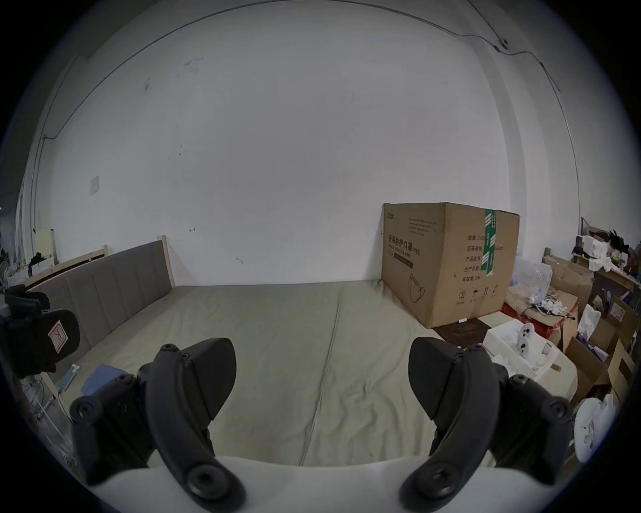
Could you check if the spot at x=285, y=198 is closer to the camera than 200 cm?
Yes
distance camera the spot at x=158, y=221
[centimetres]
That's 103.7 cm.
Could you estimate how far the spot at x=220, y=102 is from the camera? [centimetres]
Looks like 87.4 cm.
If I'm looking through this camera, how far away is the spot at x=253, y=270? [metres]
Estimated at 1.175 m.
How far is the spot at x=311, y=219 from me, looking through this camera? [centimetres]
Roughly 112.9 cm.
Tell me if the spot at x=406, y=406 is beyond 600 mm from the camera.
No
